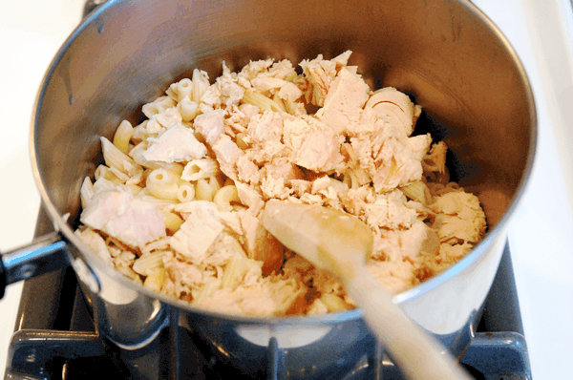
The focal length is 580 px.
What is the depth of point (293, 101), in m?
0.319
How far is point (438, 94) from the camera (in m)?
0.304
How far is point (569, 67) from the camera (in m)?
0.342
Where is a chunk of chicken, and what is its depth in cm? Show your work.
Pixel: (124, 217)
Opposite edges: (87, 204), (165, 233)
Size in pixels = √((165 - 87)² + (233 - 204)²) = 83 px
Actual size ≈ 3.7 cm
Distance from the camera = focal length · actual size / size in pixels = 580 · 3.7 / 83 = 25.9 cm
